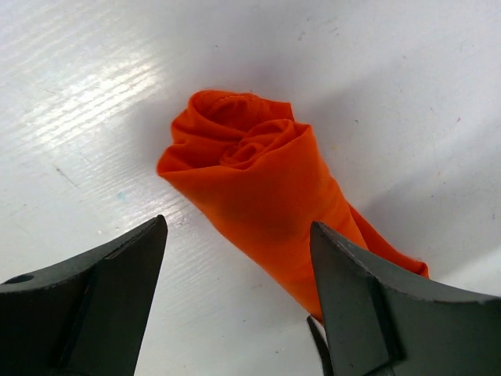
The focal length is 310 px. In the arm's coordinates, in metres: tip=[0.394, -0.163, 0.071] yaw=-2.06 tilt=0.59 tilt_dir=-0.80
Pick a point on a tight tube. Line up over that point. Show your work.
Tight tube: pixel (259, 188)
Where the gripper would land: (232, 214)
Offset right in the picture ~ 0.013 m
Offset up in the picture ~ 0.015 m
Picture right, in the arm's axes = (cos(yaw), sin(yaw)) = (cos(-2.06), sin(-2.06)) = (-0.470, -0.883)
Picture up, in the arm's axes = (-sin(yaw), cos(yaw)) = (0.883, -0.470)
Move = offset right * picture right + offset up * picture up = 0.013 * (-0.470, -0.883) + 0.015 * (0.883, -0.470) = (0.007, -0.019) m
Goal = tip + move = (0.394, -0.163) + (0.007, -0.019) = (0.401, -0.182) m
Length of the move = sqrt(0.007**2 + (-0.019)**2) = 0.02025 m
Already lined up (within 0.02 m)? 0.02025 >= 0.02, so no
